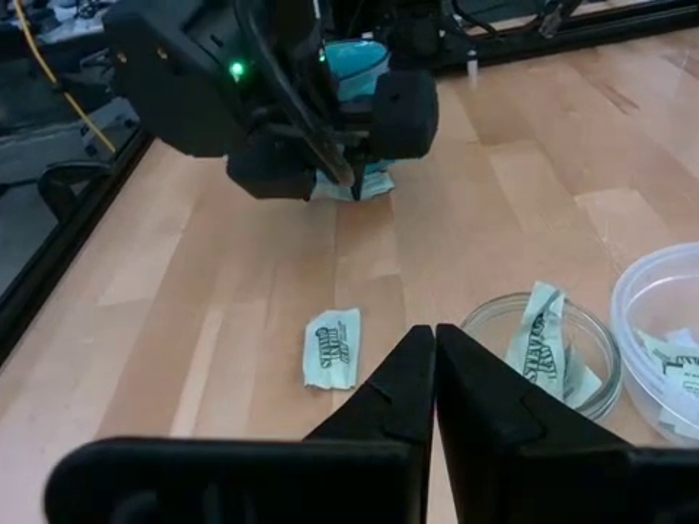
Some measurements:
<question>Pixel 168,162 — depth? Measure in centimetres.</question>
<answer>It's roughly 55.1 cm from the lens.</answer>
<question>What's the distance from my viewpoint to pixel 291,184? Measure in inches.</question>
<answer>It's about 11.7 in away.</answer>
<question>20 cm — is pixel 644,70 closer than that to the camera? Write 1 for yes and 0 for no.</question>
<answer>0</answer>
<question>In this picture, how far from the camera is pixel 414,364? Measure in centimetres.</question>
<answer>It's 8.2 cm away.</answer>
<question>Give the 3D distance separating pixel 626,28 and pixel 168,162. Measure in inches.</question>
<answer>Just about 22.8 in.</answer>
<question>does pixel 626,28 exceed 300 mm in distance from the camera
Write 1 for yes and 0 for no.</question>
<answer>1</answer>
